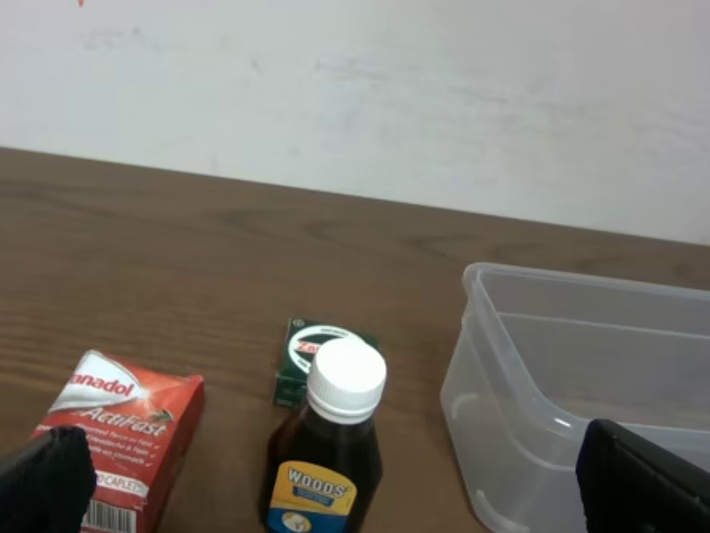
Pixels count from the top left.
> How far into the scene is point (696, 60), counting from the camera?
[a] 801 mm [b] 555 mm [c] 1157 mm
b
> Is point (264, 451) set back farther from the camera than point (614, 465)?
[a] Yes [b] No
a
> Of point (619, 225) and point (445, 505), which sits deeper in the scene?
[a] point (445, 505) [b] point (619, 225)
b
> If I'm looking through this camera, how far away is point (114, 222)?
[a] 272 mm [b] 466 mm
b
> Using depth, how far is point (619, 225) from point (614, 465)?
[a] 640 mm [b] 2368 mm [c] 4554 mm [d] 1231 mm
a
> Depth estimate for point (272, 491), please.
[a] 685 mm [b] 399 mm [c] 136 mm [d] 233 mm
d
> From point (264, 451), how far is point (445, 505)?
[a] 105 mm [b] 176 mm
a
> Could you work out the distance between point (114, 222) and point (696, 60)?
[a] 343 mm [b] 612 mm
b
